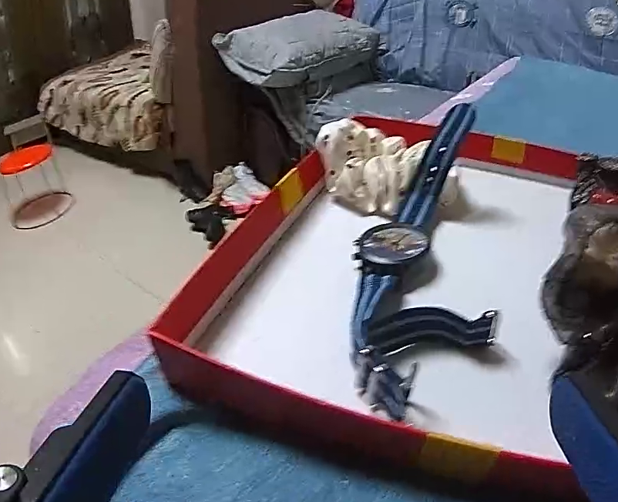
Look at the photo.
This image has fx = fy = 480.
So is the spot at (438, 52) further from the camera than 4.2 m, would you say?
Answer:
no
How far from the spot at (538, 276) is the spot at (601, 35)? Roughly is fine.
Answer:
That's roughly 1.6 m.
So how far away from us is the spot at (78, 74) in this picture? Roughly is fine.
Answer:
2.6 m from the camera.
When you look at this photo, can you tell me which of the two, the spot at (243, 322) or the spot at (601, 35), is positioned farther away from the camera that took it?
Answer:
The spot at (601, 35) is the farther one.
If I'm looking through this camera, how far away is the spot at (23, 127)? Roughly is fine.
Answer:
2.7 m, roughly.
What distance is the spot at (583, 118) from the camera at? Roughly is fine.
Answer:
Estimated at 0.5 m.
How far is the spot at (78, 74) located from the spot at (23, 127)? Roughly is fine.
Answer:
Estimated: 0.5 m.
